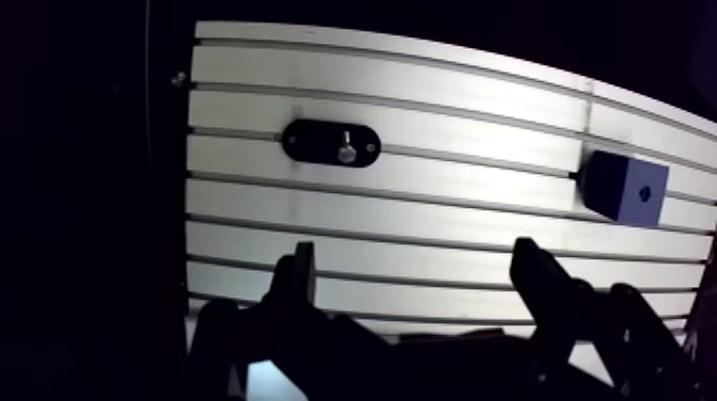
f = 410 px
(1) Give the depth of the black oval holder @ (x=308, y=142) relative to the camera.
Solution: Estimated at 42.2 centimetres.
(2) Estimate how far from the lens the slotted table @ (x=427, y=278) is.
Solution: Maybe 47.3 centimetres.
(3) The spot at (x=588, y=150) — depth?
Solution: Its depth is about 43.7 centimetres.
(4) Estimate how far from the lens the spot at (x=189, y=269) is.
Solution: 46.4 centimetres or so.
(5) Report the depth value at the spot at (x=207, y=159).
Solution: The depth is 43.6 centimetres.
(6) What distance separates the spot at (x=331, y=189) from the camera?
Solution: I'd say 45.0 centimetres.
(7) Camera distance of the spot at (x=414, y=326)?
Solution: Approximately 48.6 centimetres.
